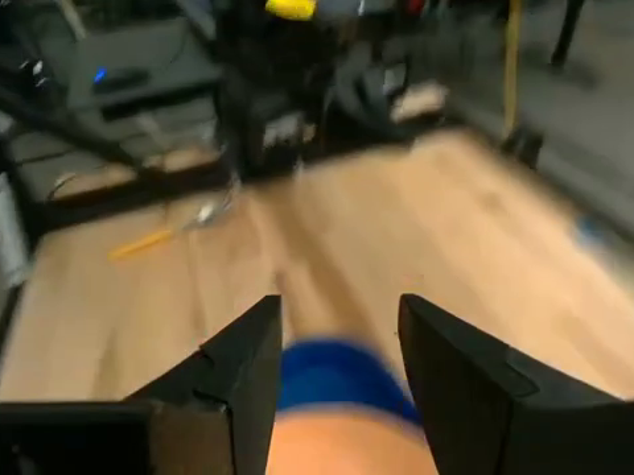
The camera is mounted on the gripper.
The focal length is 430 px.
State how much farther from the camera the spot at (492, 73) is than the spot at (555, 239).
289.2 cm
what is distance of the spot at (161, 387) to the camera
6.0 cm
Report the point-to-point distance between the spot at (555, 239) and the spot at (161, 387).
57.8 cm
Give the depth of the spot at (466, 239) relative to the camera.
55.9 cm
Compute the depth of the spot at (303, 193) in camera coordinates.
67.6 cm
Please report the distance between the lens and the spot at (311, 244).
57.9 cm
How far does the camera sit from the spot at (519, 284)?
49.0 cm
